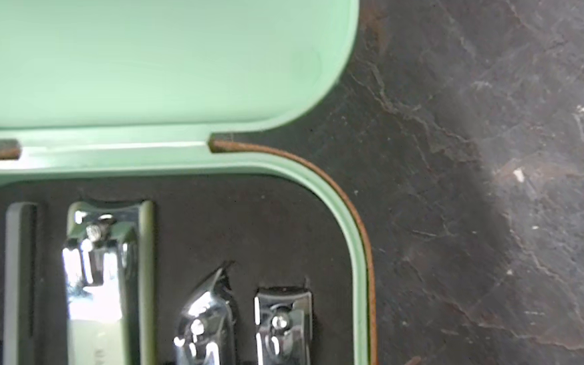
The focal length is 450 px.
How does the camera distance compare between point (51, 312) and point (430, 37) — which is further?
point (430, 37)

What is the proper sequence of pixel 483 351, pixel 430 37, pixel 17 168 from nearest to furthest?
pixel 17 168 → pixel 483 351 → pixel 430 37

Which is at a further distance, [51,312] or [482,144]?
[482,144]

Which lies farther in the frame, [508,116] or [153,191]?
[508,116]

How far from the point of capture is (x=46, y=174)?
10.6 cm

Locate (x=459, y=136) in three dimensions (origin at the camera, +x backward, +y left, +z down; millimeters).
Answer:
(-145, -56, -14)

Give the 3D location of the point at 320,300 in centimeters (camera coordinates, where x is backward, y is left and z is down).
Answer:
(-9.7, -0.7, 2.4)

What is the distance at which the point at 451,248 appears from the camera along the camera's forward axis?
0.139 metres

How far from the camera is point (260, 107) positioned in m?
0.106

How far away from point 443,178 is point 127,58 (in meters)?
0.095

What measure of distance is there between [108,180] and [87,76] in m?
0.022

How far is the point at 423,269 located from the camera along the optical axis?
5.54 inches

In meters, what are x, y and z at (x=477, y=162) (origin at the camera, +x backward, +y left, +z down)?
(-0.142, -0.061, -0.006)

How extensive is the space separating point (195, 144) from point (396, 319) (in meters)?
0.083

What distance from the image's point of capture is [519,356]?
125 mm

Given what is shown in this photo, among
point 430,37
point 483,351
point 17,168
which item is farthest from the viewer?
point 430,37

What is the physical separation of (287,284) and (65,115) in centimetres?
6.0

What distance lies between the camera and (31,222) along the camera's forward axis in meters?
0.109

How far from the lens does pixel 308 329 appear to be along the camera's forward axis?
0.315ft

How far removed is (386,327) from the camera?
0.141 meters

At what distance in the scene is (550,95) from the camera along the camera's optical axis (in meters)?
0.138

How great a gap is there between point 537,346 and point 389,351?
0.151 feet

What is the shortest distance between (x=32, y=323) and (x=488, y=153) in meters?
0.131
